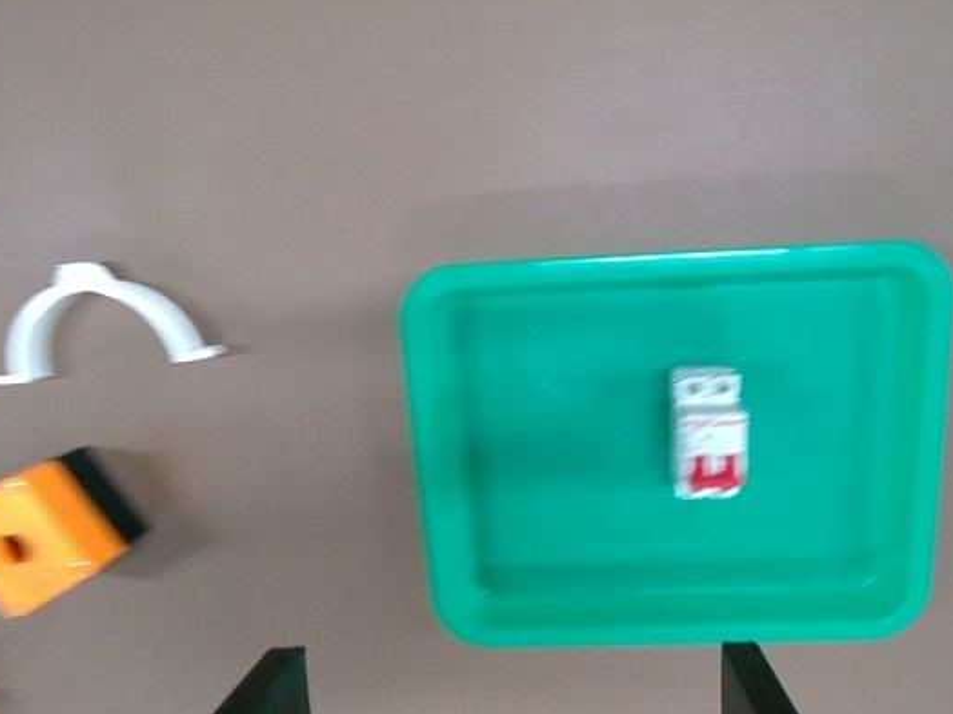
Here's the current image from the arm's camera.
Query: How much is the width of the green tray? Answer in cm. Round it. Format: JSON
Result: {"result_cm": 34}
